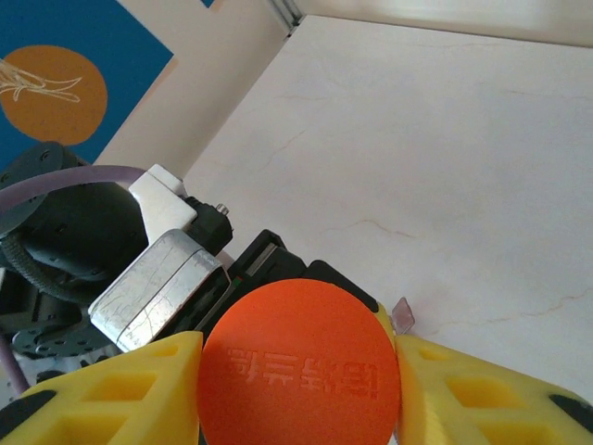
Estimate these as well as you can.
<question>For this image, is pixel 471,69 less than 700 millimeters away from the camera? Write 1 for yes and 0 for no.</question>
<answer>1</answer>
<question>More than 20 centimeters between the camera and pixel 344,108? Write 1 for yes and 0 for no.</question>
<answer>1</answer>
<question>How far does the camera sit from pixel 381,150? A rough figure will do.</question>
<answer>50 centimeters</answer>
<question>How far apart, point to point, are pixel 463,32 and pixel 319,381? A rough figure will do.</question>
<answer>59 centimeters</answer>
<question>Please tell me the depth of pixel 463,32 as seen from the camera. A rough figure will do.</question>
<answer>52 centimeters</answer>
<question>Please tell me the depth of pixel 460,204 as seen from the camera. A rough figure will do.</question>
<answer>41 centimeters</answer>
